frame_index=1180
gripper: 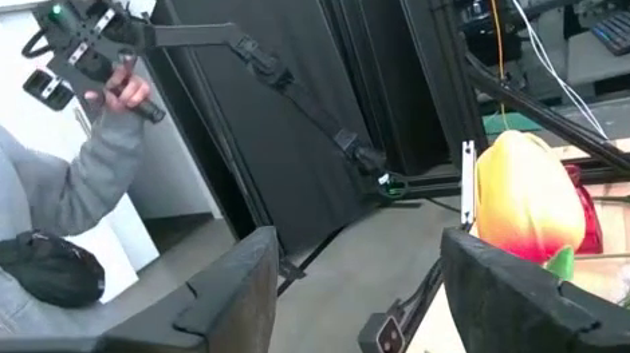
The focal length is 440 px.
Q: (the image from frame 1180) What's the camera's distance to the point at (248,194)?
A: 2.60 m
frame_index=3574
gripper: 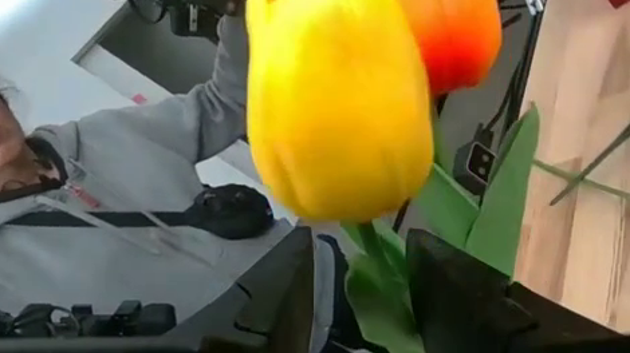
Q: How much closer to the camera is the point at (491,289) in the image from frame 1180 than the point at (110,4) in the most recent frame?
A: 3.24 m
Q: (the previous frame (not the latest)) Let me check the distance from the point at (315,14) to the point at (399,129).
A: 0.98 m
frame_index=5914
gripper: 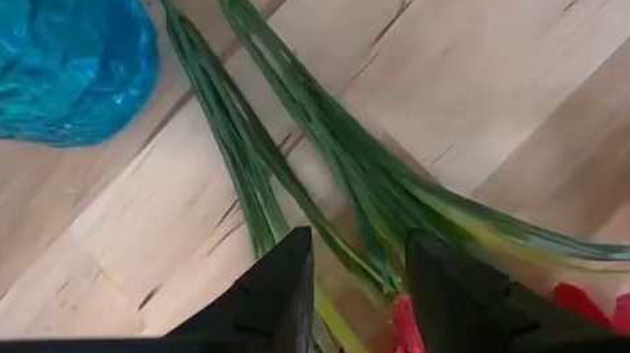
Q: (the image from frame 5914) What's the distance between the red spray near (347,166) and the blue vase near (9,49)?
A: 0.09 m
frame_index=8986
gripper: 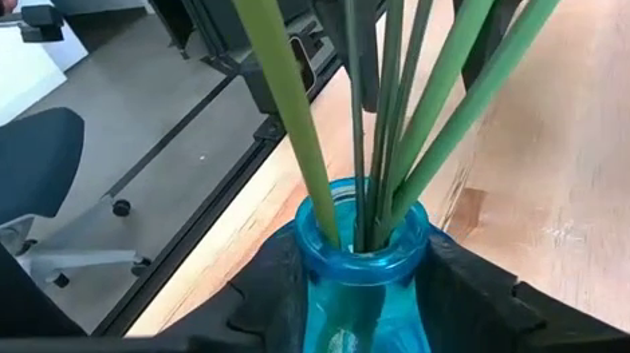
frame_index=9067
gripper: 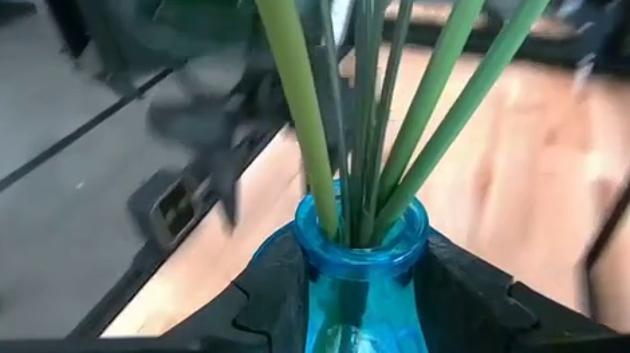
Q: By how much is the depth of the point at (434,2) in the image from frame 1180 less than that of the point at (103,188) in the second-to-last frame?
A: 1.24 m
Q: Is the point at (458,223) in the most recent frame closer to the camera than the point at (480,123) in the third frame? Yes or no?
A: No
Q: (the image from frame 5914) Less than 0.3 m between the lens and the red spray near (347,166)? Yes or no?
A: Yes
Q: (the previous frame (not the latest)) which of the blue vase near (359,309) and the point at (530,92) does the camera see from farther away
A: The point at (530,92)
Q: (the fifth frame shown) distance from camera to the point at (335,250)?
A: 0.09 m
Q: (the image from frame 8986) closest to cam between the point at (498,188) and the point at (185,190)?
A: The point at (498,188)
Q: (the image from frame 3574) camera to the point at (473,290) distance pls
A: 0.07 m
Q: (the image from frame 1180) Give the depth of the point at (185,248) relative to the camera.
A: 3.66 m
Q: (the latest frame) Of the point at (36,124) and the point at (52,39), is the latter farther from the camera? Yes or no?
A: Yes
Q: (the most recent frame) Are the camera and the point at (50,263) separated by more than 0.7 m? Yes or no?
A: Yes
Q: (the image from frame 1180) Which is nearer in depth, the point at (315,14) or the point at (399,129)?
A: The point at (315,14)
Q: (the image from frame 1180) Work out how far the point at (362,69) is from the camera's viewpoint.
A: 2.86 m
